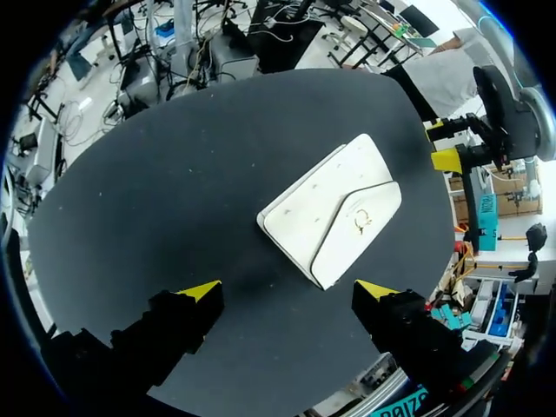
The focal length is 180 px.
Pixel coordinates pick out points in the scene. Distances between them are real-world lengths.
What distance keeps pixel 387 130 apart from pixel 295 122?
247 mm

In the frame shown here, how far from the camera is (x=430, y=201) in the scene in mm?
415

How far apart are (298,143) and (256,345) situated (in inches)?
12.78

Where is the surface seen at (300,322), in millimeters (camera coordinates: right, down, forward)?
(22, 172, 258)

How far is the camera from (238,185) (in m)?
0.238

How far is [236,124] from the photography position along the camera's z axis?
9.48 inches

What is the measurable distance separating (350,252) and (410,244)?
25.3 centimetres

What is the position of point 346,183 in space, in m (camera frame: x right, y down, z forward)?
(0.078, -0.042, 0.229)

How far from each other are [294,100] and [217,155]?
0.555 ft

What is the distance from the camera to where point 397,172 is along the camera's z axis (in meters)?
0.358

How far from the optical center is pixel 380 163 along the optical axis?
248 mm

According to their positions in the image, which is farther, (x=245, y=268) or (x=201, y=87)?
(x=201, y=87)

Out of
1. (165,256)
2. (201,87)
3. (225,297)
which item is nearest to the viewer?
(165,256)

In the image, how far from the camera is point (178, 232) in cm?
20.8

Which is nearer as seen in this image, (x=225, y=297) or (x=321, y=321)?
(x=225, y=297)

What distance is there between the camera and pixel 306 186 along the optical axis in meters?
0.211

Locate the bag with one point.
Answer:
(334, 221)

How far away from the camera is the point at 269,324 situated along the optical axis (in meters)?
0.242
